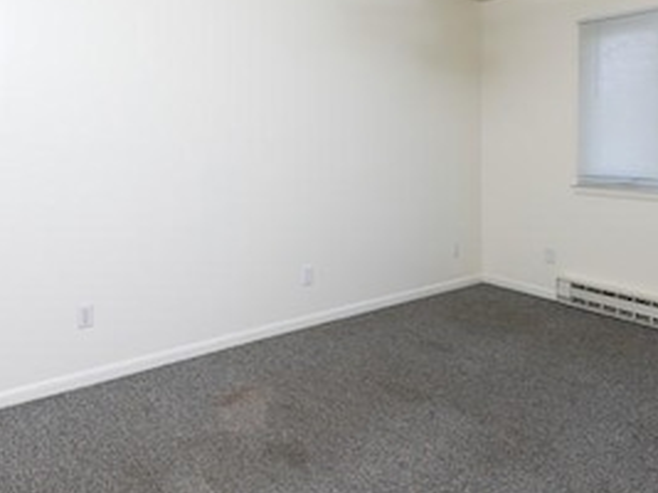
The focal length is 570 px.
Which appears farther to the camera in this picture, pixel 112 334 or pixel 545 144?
pixel 545 144

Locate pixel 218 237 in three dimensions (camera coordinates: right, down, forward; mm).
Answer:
(-699, -93, 3530)

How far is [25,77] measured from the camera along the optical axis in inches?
105

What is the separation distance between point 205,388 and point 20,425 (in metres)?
0.87

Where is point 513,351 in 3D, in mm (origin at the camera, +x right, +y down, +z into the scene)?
(1137, 601, 3694)

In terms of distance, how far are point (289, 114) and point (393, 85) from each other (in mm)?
1028

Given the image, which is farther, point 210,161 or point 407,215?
point 407,215

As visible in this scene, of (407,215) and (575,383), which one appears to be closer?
(575,383)

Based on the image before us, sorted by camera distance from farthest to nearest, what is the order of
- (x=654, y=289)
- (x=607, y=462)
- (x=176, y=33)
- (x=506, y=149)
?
(x=506, y=149) > (x=654, y=289) > (x=176, y=33) > (x=607, y=462)

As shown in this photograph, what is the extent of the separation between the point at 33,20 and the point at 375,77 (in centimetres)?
240

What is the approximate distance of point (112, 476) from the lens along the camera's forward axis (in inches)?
91.3

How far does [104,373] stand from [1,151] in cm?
129

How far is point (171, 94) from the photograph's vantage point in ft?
10.4

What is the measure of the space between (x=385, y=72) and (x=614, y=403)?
2644 mm

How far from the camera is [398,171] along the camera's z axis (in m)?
4.48

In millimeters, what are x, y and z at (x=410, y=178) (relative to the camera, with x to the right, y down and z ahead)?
(644, -599, 4584)

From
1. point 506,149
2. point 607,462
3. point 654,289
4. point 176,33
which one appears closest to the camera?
point 607,462

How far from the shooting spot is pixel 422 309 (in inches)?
177

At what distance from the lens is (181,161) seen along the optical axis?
328cm

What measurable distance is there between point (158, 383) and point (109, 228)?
0.88m

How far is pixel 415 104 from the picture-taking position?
14.8ft

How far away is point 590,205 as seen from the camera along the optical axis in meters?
4.43

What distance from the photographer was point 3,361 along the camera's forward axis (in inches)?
111
